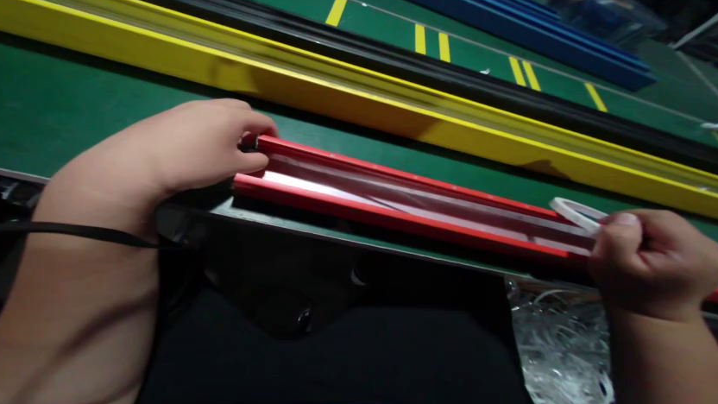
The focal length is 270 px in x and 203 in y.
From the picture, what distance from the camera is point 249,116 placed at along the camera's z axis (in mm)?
194

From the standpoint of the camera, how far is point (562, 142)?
1.228 feet

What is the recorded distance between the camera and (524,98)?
42.2 centimetres

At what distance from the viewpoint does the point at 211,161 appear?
17.2cm

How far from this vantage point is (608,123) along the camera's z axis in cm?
49.3

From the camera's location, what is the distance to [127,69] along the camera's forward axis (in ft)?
0.773

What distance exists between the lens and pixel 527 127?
0.359m

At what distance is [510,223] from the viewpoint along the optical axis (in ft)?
1.126

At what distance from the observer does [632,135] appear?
1.605 ft
